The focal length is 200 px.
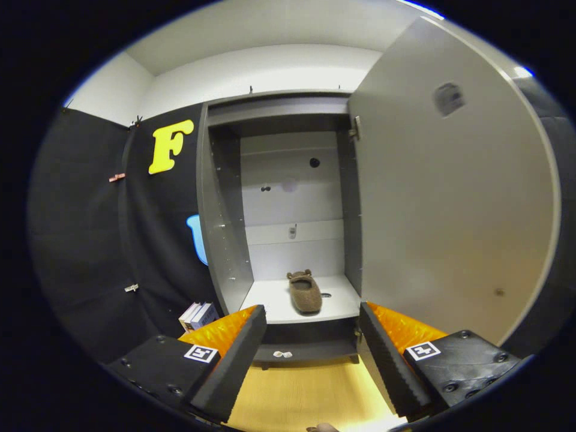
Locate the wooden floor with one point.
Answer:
(309, 396)

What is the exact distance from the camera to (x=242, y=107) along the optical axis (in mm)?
387

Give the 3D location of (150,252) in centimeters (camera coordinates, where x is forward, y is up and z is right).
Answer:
(81.1, -19.7, -71.1)

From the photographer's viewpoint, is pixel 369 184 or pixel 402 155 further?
pixel 369 184

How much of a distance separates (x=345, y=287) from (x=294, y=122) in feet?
1.875

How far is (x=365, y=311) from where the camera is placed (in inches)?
4.64

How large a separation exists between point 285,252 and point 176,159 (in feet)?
2.341

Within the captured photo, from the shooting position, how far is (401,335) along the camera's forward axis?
0.246 feet

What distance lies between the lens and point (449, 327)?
12.9cm

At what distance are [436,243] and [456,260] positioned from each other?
3.9cm

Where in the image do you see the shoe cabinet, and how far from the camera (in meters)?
(225, 240), 0.485 meters

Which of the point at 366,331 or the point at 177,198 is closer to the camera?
the point at 366,331

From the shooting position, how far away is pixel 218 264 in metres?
0.416

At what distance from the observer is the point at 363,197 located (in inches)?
15.81

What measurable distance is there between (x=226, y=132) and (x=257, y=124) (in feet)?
0.364

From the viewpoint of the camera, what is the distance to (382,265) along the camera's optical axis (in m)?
0.327

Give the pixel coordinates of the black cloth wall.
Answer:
(87, 240)

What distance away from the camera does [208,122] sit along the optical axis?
0.389 metres

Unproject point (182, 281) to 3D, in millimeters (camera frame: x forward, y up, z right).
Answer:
(825, -356, -537)
